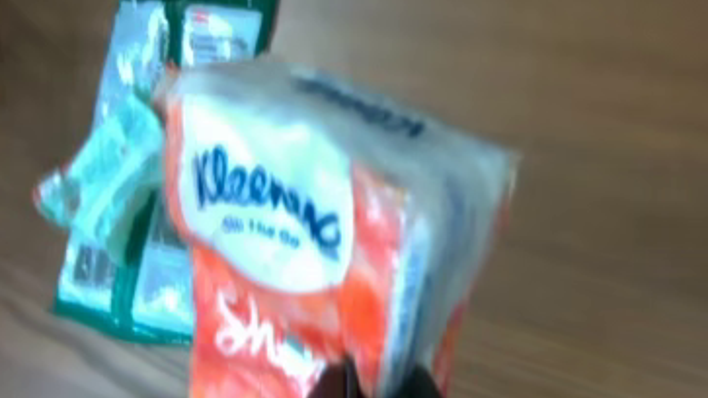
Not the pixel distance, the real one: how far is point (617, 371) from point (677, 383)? 3.4 cm.
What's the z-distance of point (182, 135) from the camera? 10.7 cm.
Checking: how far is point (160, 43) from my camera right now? 48.4 cm.
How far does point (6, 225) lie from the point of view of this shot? 54.4 cm.
